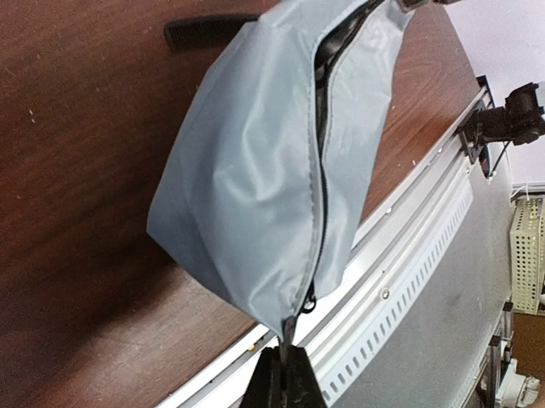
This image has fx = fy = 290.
(1) How far does pixel (130, 41) lie from the point of view of this shot?
a. 15 cm
b. 95 cm
c. 51 cm
d. 27 cm
Solution: a
(2) how far is it pixel (180, 25) to pixel (439, 233)
a. 36 cm
b. 59 cm
c. 22 cm
d. 97 cm
Solution: a
(3) Camera-to-pixel (137, 241) range?
a. 31 cm
b. 15 cm
Solution: b
